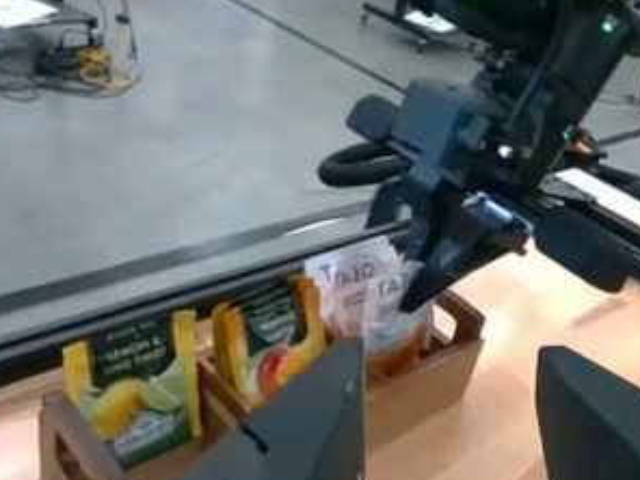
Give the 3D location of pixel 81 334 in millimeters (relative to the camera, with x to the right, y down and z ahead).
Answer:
(-138, 55, 426)

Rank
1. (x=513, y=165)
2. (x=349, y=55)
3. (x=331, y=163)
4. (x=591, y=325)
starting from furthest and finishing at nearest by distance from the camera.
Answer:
(x=349, y=55)
(x=331, y=163)
(x=591, y=325)
(x=513, y=165)

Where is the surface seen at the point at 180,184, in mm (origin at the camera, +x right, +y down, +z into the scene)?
(-460, -184, 2421)

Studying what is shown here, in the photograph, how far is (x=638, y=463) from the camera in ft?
0.226

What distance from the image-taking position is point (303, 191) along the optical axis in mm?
2522

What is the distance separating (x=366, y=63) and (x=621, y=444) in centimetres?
398.5

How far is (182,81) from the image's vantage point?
10.584 ft

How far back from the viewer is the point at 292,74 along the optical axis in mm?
3590

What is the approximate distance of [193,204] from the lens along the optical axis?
231.9 cm

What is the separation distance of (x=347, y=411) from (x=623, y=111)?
436.5cm

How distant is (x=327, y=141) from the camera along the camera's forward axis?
2940 mm

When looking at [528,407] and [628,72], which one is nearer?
[528,407]

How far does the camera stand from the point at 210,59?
354.3 cm

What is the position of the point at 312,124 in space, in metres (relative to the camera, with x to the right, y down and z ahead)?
(-0.025, -0.502, 3.076)

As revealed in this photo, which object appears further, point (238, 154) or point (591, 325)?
point (238, 154)

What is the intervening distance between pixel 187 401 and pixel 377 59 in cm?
385.0

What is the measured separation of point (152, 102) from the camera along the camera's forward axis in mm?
2976

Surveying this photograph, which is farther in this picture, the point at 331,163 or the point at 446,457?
the point at 331,163

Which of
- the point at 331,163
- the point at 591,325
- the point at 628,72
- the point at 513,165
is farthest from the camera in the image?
the point at 628,72

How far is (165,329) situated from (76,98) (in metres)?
2.711

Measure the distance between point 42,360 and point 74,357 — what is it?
0.100 m

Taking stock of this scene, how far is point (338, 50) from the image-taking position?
402.9cm

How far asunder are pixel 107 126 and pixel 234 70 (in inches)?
37.10
